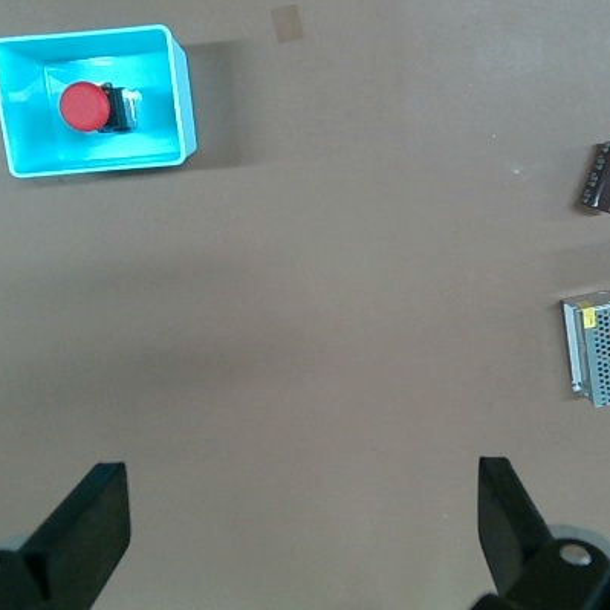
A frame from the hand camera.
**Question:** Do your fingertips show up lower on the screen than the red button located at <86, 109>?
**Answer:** yes

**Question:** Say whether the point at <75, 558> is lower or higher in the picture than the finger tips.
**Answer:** lower

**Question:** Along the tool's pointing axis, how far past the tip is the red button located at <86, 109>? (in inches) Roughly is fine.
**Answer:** around 12 in

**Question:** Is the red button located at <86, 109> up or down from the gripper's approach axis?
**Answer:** up

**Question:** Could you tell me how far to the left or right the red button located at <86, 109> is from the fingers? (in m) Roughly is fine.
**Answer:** left 0.19 m

